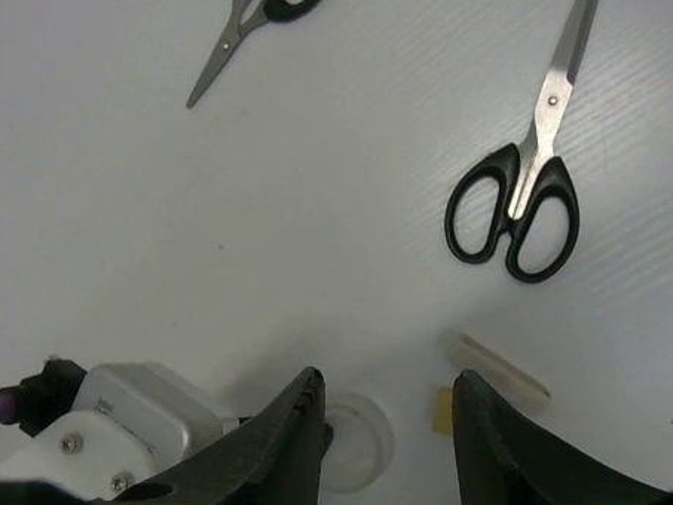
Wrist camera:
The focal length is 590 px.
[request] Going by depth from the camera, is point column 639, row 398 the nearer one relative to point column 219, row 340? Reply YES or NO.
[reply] YES
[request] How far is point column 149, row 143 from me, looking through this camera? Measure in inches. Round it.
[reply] 14 inches
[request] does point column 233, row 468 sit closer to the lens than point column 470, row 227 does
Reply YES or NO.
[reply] YES
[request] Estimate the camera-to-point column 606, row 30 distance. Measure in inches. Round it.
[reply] 10 inches
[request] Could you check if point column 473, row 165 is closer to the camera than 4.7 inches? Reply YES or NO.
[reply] NO
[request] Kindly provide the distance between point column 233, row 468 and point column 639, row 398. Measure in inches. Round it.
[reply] 10 inches
